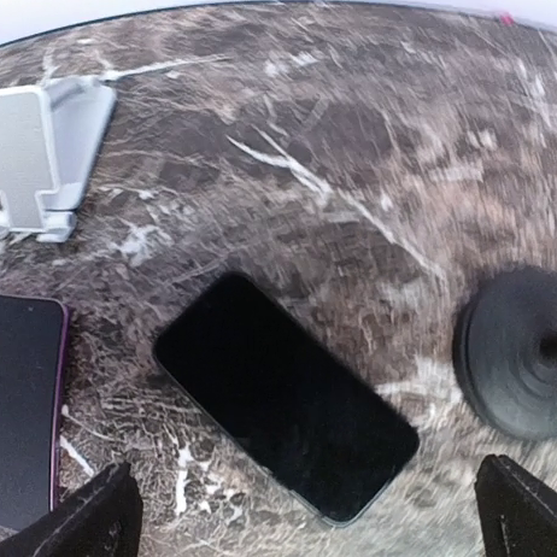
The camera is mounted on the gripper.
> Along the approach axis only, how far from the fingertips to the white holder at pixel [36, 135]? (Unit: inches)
6.0 inches
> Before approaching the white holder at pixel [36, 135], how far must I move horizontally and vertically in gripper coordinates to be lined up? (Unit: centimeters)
15.8 centimeters left, 7.7 centimeters up
